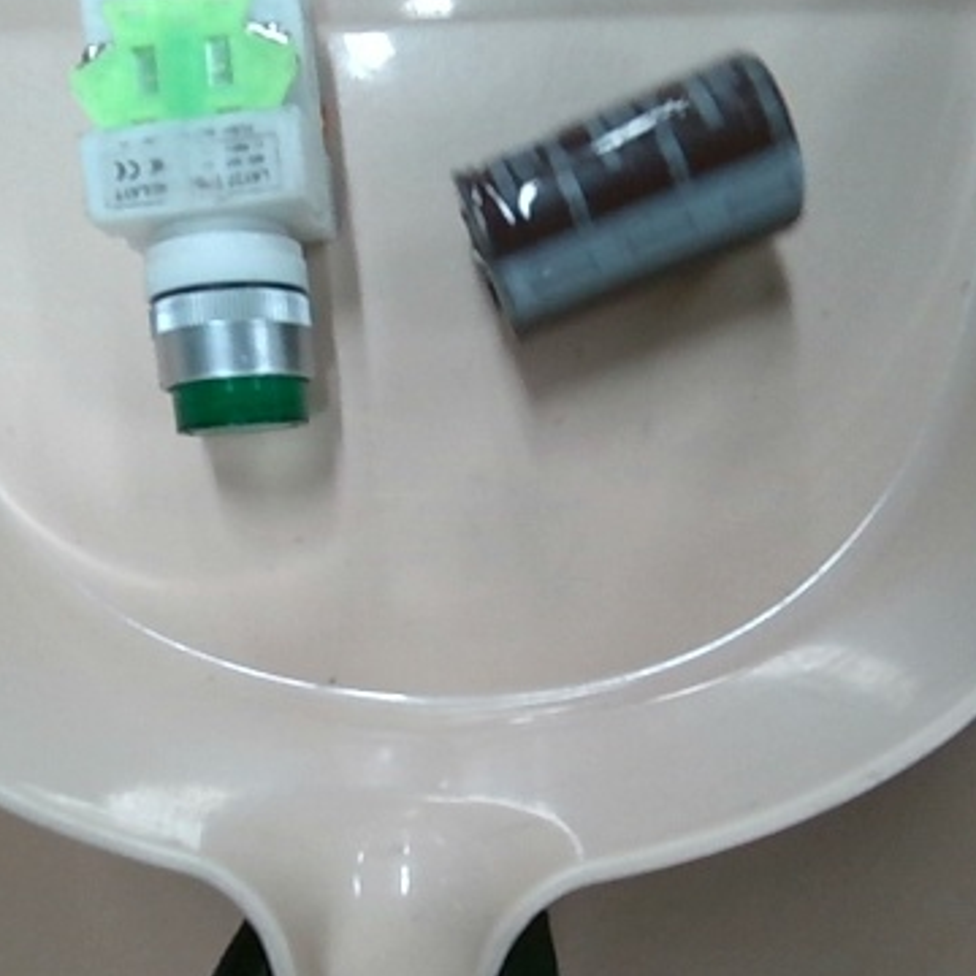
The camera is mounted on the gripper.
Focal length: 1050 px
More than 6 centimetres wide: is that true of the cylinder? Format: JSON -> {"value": false}
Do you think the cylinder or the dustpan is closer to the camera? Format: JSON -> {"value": "cylinder"}
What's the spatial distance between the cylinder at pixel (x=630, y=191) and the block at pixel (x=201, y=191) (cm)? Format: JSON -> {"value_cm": 8.0}
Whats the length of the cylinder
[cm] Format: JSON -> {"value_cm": 6.2}
